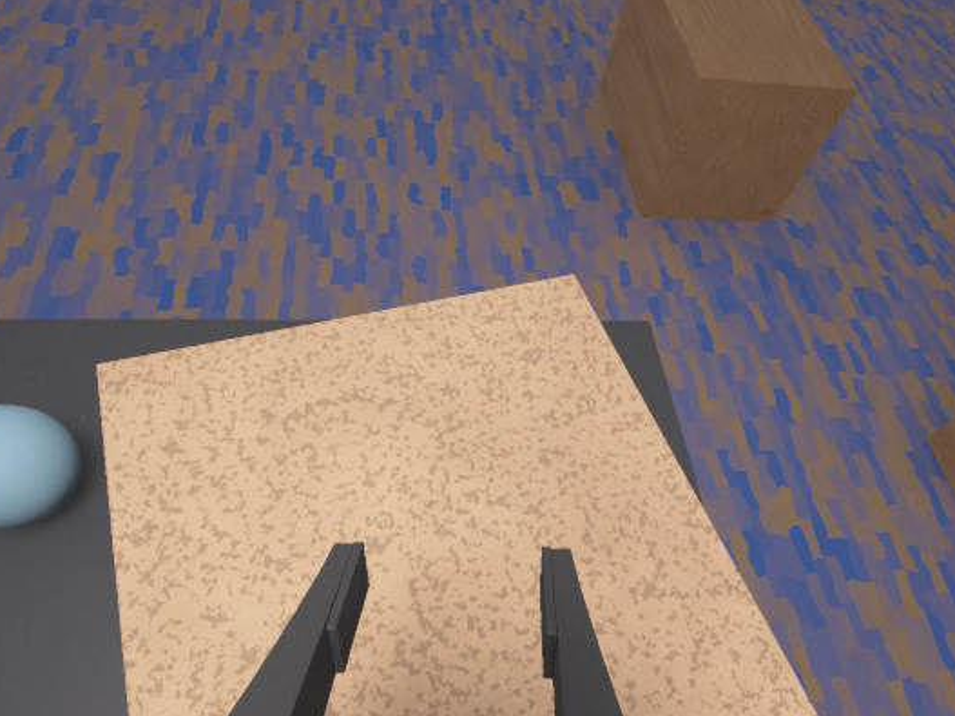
Pixel (194, 606): lateral and vertical shift needed to align the TCP in cm?
Left 9.2 cm; down 7.3 cm
Find the depth of the box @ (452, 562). Give it in cm.
21.8 cm
how much further does the gripper need to advance to be level with the ball
Give it in cm.
12.6 cm
